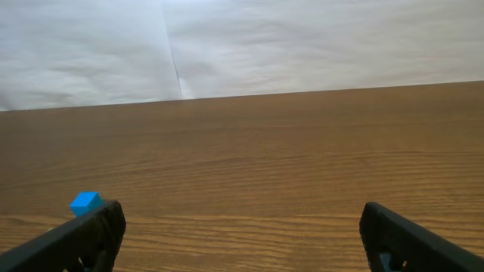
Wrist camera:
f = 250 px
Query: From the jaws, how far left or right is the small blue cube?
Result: It's 211 millimeters left.
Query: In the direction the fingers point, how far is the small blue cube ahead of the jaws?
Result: Estimated 177 millimeters.
